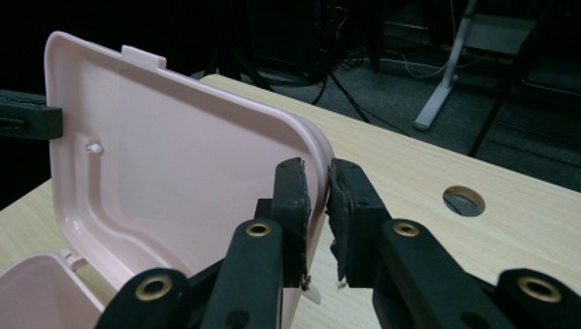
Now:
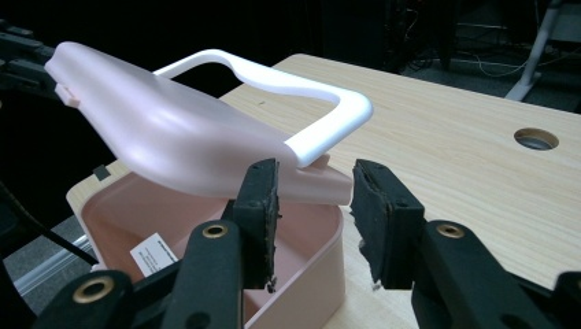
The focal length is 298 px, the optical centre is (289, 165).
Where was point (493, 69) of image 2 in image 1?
[418, 69]
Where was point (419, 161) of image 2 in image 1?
hidden
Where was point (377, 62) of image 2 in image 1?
[309, 62]
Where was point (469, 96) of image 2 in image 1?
[397, 141]
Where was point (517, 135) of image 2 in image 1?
[445, 193]
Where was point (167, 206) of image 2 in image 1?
out of view
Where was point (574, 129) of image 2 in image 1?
[498, 187]
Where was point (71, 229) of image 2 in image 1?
out of view
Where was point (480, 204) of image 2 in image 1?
hidden
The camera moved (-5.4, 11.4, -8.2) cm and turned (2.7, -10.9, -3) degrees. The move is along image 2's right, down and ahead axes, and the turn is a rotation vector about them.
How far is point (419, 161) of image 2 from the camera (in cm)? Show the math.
Match in image 1: hidden, so can't triangulate
Depth ≈ 41.9 cm
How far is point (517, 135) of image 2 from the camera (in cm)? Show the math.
Match in image 1: (445, 193)
Lens distortion: small
Corrected for the turn = (445, 193) rotated by (-2.7, 10.9, 3) degrees = (525, 223)
Parallax in y = 223 - 135 = 88 px
Pixels from centre = 223 - 165 = 58 px
Depth = (focal length · move down - pixels from centre · move ahead) / parallax = (298 · 11.4 - 58 · (-8.2)) / 88 = (3397.2 - (-475.6)) / 88 = 3872.8 / 88 = 44.0 cm
